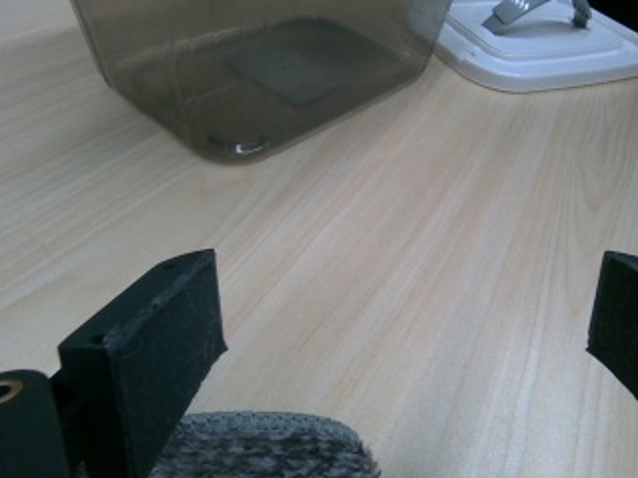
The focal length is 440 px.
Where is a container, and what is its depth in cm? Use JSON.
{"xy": [243, 71], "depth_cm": 18.8}
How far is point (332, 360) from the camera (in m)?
0.162
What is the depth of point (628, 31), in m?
0.421
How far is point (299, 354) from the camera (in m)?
0.162
